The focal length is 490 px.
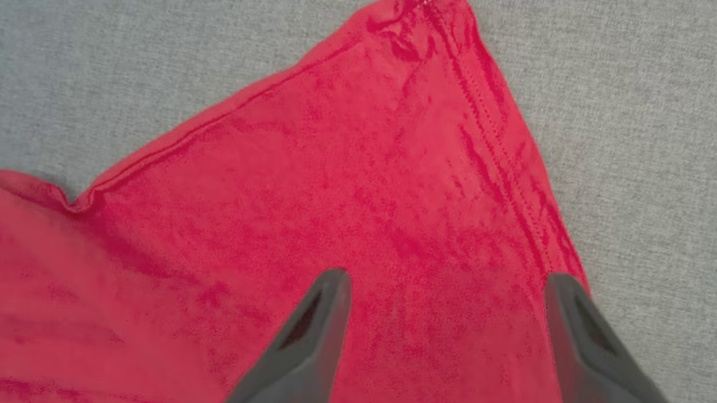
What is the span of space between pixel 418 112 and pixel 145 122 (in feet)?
0.429

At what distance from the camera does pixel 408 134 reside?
0.690ft

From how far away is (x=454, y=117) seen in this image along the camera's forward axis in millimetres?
204

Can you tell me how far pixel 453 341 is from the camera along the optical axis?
200 mm

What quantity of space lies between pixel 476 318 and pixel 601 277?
0.054 metres

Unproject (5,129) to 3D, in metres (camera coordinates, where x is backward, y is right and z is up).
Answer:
(-0.271, -0.177, 0.036)

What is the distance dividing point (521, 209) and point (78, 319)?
8.28 inches

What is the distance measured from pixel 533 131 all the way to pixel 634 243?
6.2 cm

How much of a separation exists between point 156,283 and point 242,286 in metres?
0.040

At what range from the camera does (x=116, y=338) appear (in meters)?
0.238

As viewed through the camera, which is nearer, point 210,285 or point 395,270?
point 395,270

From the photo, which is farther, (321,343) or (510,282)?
(510,282)

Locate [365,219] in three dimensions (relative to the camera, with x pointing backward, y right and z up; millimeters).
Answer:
(-216, 4, -8)

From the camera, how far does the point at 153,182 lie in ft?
0.799

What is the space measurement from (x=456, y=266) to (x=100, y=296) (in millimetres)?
163

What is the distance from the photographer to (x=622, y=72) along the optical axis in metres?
0.194

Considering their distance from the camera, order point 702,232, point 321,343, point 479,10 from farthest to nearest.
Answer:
point 479,10
point 702,232
point 321,343

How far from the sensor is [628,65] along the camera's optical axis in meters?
0.194

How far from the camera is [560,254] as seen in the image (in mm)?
188

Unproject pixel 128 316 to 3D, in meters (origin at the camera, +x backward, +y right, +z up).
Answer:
(-0.234, -0.104, -0.053)

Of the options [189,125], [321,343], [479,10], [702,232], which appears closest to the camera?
[321,343]

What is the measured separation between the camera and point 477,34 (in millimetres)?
205

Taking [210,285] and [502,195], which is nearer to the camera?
[502,195]
